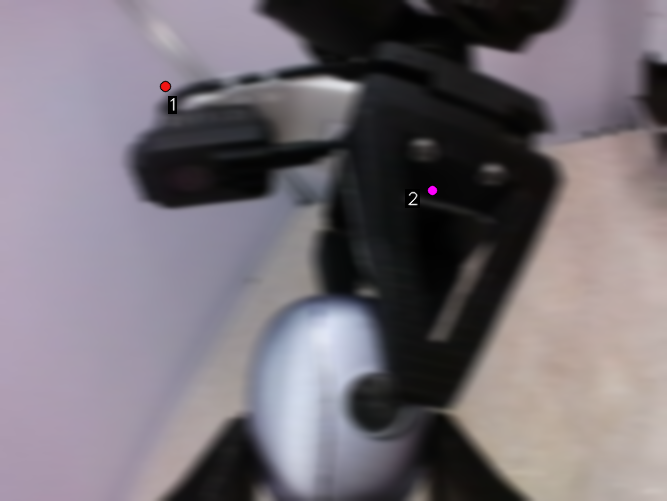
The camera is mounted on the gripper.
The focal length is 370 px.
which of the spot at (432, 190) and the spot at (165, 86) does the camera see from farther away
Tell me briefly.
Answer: My answer is the spot at (165, 86).
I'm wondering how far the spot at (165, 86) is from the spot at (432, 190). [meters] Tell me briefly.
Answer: roughly 0.754 m
